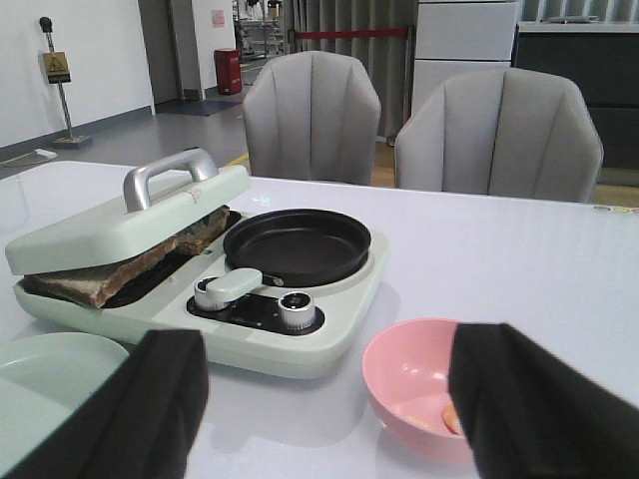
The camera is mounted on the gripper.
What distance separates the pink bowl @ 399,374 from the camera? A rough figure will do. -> 42 cm from the camera.
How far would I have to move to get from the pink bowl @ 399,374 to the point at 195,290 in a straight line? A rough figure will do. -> Looks like 20 cm.
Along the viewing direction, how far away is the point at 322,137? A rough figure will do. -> Close to 181 cm.
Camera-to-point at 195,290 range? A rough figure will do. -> That's 45 cm.
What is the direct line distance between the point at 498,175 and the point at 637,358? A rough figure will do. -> That's roughly 87 cm.
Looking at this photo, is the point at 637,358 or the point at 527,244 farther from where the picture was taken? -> The point at 527,244, by depth.
